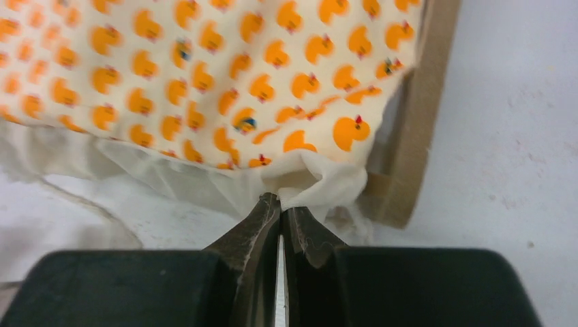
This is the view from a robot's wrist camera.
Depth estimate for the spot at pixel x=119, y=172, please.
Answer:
Roughly 23.0cm from the viewpoint.
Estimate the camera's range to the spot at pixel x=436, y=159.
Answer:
About 26.7cm.
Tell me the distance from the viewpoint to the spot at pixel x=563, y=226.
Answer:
The camera is 23.7cm from the spot at pixel x=563, y=226.
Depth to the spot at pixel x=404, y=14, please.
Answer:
That's 16.6cm.
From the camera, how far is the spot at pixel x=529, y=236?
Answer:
Around 24.1cm.
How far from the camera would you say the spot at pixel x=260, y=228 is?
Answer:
Maybe 9.6cm.
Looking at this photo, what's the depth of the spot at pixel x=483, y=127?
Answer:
It's roughly 26.3cm from the lens.
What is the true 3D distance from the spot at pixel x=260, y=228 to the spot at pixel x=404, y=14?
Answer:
About 14.7cm, straight-line.
